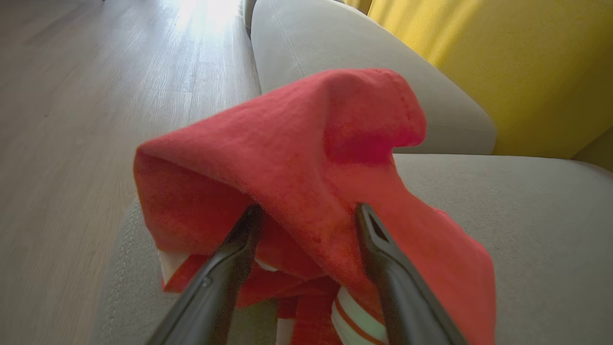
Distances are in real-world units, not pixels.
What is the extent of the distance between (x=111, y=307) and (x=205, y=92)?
0.99 m

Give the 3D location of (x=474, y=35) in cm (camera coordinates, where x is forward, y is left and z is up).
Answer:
(70.7, -51.3, 41.7)

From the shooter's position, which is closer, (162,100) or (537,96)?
(537,96)

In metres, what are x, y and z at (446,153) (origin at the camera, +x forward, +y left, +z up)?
(0.562, -0.334, 0.047)

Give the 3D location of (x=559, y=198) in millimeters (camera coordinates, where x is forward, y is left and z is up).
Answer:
(390, -431, -43)

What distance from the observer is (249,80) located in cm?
117.1

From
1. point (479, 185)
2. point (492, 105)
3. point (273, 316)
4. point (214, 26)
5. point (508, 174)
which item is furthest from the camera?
point (214, 26)

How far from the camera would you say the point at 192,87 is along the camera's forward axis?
1.02m

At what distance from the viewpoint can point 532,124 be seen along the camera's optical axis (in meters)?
0.58

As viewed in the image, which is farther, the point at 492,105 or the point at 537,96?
the point at 492,105

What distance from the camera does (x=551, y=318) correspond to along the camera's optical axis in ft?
0.72

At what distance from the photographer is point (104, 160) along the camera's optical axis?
665 millimetres

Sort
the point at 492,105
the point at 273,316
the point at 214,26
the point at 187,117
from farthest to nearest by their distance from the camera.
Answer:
the point at 214,26
the point at 187,117
the point at 492,105
the point at 273,316

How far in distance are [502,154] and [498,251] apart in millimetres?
515

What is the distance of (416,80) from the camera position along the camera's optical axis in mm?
616

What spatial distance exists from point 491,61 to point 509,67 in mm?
56

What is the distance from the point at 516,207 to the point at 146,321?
0.45 metres

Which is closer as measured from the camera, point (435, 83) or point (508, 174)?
point (508, 174)

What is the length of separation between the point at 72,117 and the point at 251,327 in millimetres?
970

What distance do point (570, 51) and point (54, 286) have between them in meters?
1.21

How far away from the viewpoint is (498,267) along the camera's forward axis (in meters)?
0.25

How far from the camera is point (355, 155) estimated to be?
5.26 inches

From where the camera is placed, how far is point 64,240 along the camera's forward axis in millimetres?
501
